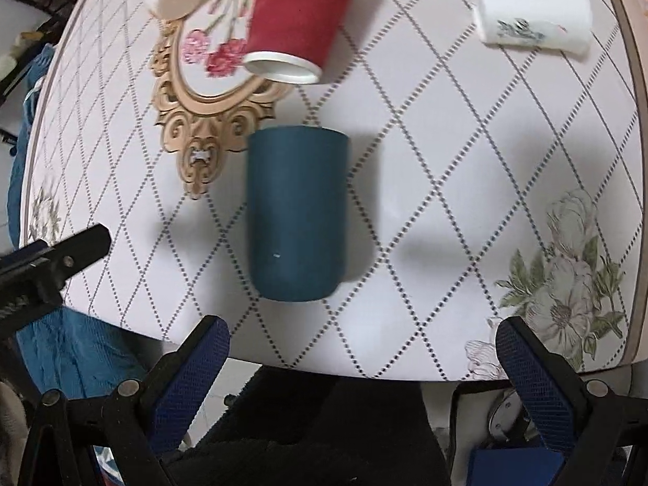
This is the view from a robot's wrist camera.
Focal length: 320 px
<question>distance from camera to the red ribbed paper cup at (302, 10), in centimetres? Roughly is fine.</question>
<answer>It's about 19 cm away.</answer>
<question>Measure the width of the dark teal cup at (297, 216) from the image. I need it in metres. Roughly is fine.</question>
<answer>Around 0.06 m across.</answer>
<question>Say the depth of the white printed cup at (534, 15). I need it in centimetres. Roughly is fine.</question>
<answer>Depth: 18 cm.</answer>
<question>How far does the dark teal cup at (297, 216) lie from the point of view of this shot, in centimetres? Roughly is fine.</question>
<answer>Roughly 19 cm from the viewpoint.</answer>
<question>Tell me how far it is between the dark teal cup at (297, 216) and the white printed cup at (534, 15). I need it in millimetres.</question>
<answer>Roughly 225 mm in a straight line.</answer>
